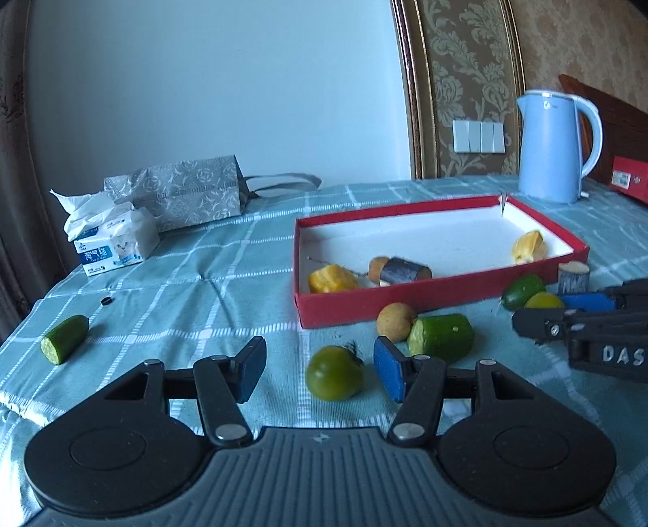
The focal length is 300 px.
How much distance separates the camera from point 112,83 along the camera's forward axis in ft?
2.056

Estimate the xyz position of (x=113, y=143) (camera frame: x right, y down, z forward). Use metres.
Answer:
(-0.638, -0.389, 0.713)

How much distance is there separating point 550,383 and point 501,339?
0.057 metres

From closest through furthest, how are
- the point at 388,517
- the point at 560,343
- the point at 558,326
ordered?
the point at 388,517 → the point at 558,326 → the point at 560,343

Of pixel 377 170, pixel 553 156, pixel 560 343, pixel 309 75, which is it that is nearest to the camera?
pixel 560 343

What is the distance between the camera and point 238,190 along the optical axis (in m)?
0.552

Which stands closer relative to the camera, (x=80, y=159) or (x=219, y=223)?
(x=219, y=223)

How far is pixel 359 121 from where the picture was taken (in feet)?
2.428

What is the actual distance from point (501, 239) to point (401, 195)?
262mm

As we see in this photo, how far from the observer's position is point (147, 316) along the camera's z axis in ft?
0.946

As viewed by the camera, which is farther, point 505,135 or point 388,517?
point 505,135

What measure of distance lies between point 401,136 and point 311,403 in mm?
745

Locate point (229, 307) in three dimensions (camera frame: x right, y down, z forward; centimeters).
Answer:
(-9.1, 3.7, 29.2)

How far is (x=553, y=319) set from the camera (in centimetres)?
12.5

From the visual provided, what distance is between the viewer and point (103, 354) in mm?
235

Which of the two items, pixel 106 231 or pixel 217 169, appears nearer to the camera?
pixel 106 231

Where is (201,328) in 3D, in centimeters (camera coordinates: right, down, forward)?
(-11.1, 5.4, 26.3)

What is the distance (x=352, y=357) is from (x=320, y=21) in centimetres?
83.6

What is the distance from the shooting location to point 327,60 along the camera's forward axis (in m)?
0.664

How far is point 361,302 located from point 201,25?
34.44 inches

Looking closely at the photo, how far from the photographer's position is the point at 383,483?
0.147 ft

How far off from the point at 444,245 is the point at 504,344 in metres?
0.174

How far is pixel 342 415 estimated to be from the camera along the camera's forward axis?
0.167 metres
